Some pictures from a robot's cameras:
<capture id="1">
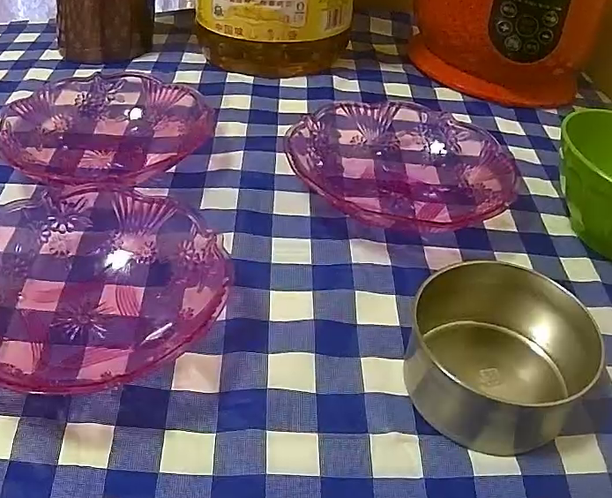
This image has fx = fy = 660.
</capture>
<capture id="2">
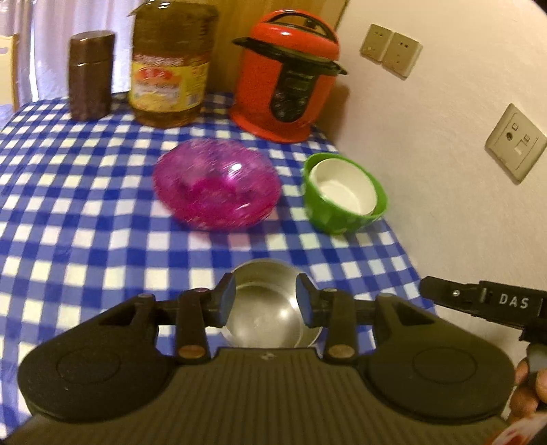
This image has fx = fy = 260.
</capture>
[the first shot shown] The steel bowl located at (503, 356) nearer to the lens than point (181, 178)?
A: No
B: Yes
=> B
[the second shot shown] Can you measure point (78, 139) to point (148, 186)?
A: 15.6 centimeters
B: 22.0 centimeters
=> B
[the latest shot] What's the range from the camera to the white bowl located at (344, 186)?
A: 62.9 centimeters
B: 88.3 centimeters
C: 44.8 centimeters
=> C
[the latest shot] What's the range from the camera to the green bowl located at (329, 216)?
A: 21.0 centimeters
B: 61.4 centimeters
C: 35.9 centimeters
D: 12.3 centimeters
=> C
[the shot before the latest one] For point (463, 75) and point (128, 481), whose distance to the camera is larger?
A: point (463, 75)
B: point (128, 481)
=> A
